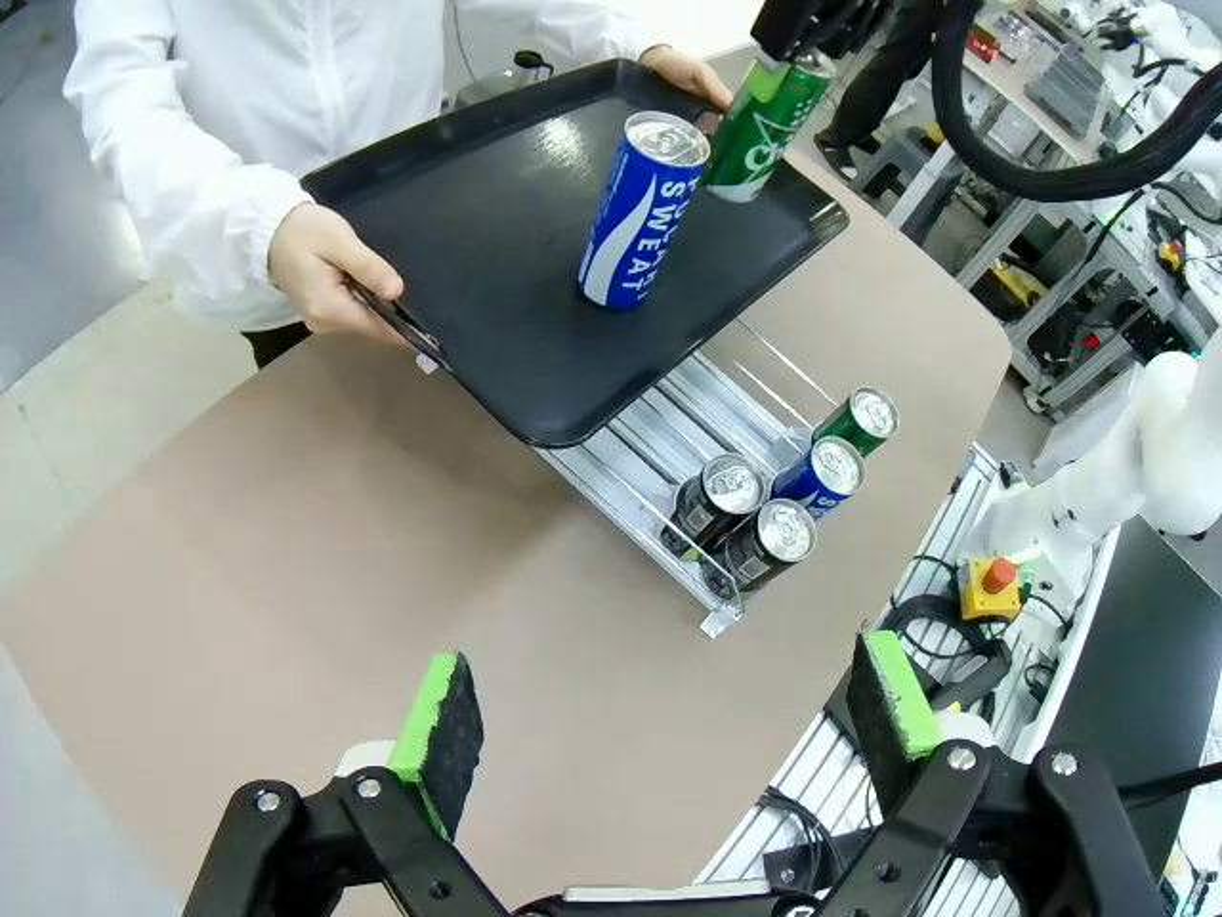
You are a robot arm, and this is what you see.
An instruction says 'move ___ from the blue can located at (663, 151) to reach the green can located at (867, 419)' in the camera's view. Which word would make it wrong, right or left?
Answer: left
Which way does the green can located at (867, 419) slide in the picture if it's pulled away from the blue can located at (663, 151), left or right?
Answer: right
